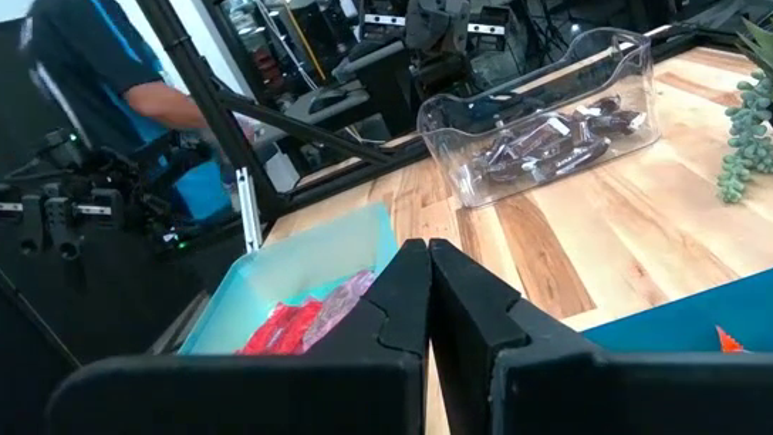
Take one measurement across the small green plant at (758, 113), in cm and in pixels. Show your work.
Physical size ~ 8.4 cm
Endpoints: (750, 181), (763, 75)
Size in pixels = sqrt((763 - 750)**2 + (181 - 75)**2) = 107 px
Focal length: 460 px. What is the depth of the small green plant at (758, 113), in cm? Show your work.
Distance = focal length * physical size / size in pixels = 460 * 8.4 / 107 = 36.1 cm
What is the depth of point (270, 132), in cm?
83.3
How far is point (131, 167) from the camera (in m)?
0.801
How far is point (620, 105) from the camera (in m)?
0.477
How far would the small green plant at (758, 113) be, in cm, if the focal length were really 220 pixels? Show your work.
Distance = focal length * physical size / size in pixels = 220 * 8.4 / 107 = 17.3 cm
